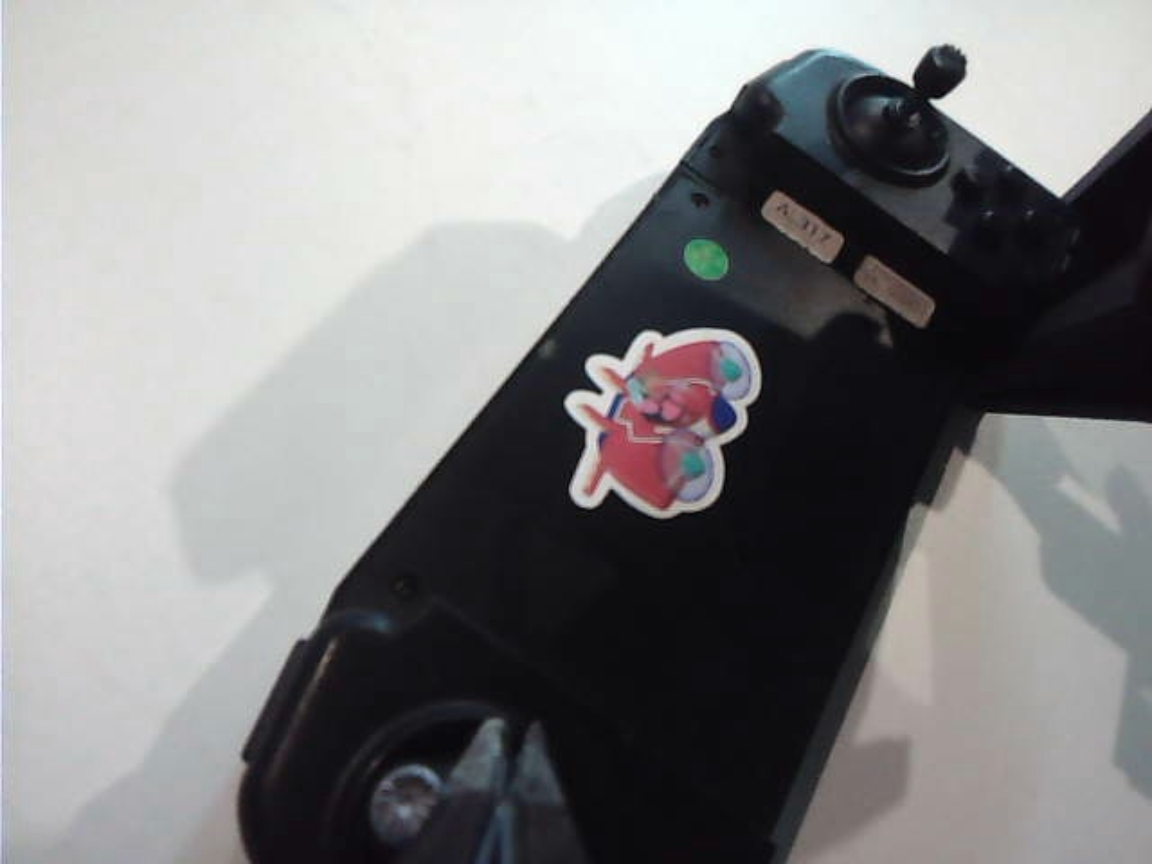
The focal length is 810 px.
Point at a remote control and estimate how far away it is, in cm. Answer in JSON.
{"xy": [702, 542], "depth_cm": 15.3}
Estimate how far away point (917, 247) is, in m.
0.188
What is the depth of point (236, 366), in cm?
16.1
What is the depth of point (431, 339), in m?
0.177
